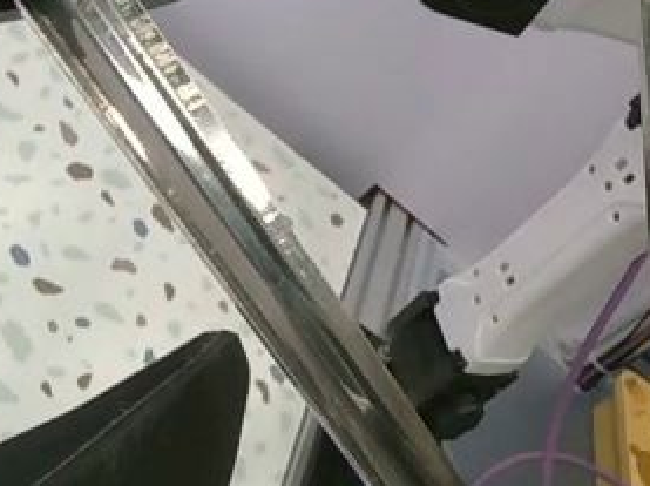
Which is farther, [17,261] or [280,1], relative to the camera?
[280,1]

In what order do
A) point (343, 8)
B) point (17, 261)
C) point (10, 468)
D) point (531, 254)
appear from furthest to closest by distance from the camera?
point (343, 8) > point (17, 261) > point (531, 254) > point (10, 468)

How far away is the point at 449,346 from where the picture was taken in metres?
0.58

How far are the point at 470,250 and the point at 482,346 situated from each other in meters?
0.40

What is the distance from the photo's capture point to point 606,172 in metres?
0.50

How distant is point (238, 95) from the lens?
89.6cm

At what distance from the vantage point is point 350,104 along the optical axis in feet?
2.90

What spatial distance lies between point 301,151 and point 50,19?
818 mm

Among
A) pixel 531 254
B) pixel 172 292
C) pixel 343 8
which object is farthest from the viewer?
pixel 343 8

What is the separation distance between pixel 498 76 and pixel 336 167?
0.19m

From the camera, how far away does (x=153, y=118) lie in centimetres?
11.0

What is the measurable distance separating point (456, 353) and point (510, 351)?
3.4 cm

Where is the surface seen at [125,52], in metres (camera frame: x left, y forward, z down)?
(0.022, 0.110, -0.022)

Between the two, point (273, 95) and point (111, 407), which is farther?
point (273, 95)

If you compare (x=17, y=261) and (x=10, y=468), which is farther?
(x=17, y=261)

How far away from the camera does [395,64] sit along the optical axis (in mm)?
849

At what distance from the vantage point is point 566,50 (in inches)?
31.69

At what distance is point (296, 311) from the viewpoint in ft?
0.37

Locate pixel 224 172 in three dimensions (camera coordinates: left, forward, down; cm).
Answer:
(1.1, 11.2, -0.8)

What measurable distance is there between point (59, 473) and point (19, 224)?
0.57 metres

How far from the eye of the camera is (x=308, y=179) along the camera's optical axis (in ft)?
2.86

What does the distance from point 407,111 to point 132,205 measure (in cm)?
29.1

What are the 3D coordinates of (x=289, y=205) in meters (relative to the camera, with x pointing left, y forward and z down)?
(0.028, 0.832, -0.034)
